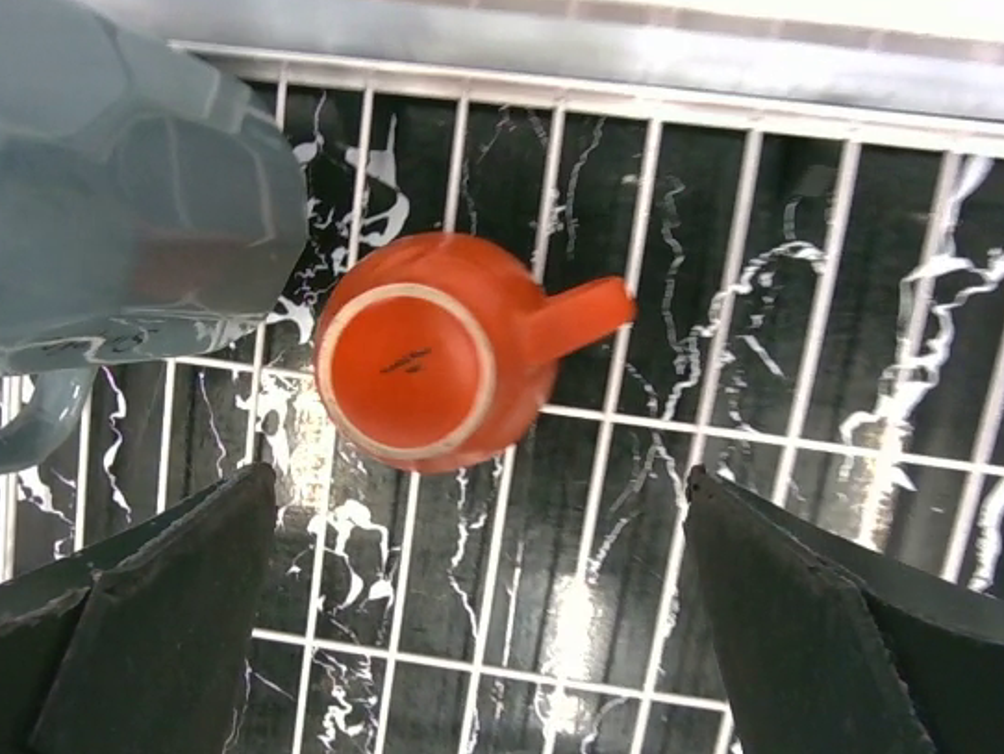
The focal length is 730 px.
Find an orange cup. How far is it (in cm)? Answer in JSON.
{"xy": [421, 373], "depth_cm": 15.6}
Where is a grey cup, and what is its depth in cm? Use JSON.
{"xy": [69, 184], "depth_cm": 11.5}
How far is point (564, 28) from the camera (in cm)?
20.5
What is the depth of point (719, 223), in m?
0.24
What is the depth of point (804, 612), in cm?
9.4
